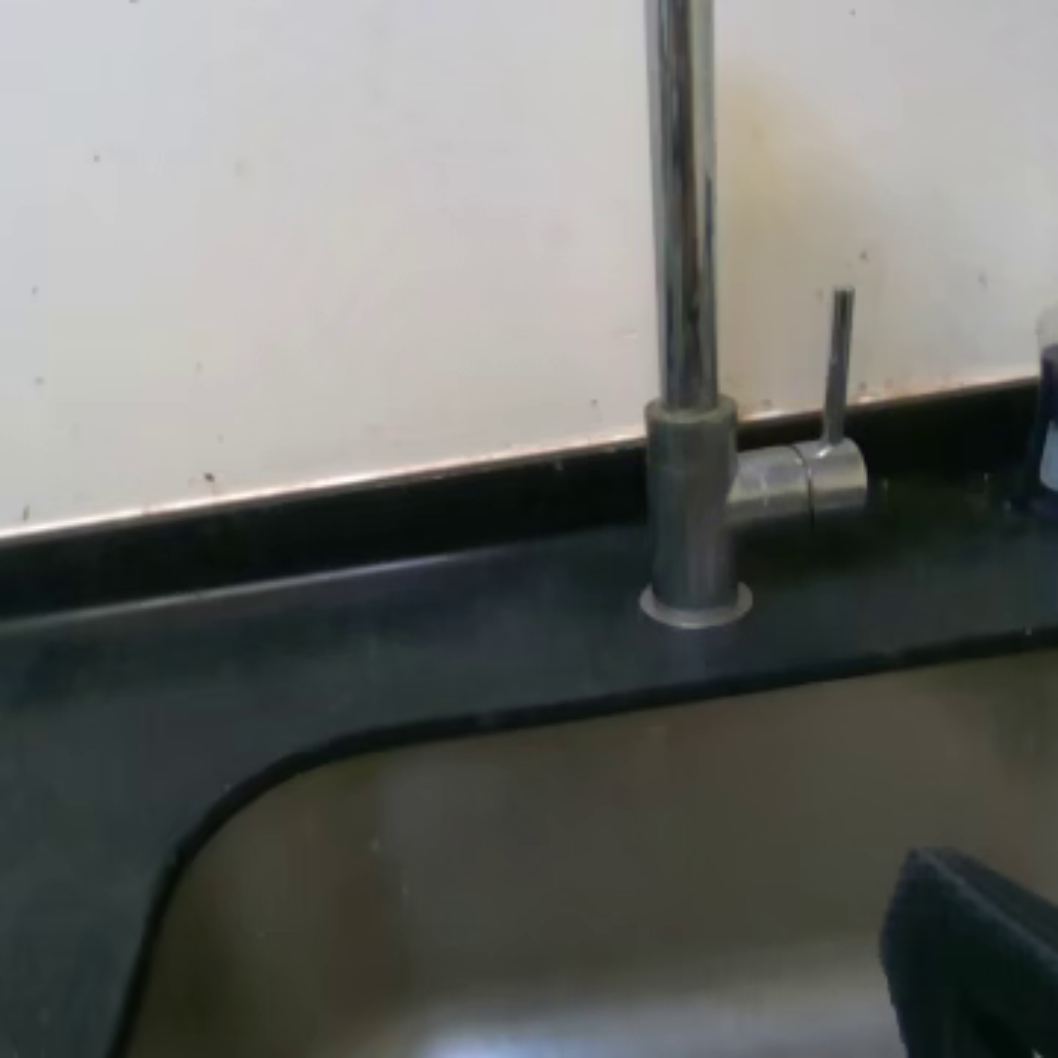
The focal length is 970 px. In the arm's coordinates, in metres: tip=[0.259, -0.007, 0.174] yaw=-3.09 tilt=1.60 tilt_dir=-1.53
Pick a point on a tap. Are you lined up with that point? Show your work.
Tap: at (677, 324)
Where the gripper would land, going straight down: below the image
Error right in the image: about 0.093 m
Error up in the image: about 0.309 m
Image right, in the arm's axes = (cos(yaw), sin(yaw)) = (cos(-3.09), sin(-3.09)) = (-0.999, -0.052)
Image up, in the arm's axes = (-sin(yaw), cos(yaw)) = (0.052, -0.999)
Move = error right * image right + error up * image up = 0.093 * (-0.999, -0.052) + 0.309 * (0.052, -0.999) = (-0.077, -0.314) m
Target = tip + move = (0.259, -0.007) + (-0.077, -0.314) = (0.182, -0.321) m
Length of the move = sqrt((-0.077)^2 + (-0.314)^2) = 0.323 m
Lined up (within 0.02 m)? 0.323 >= 0.02, so no
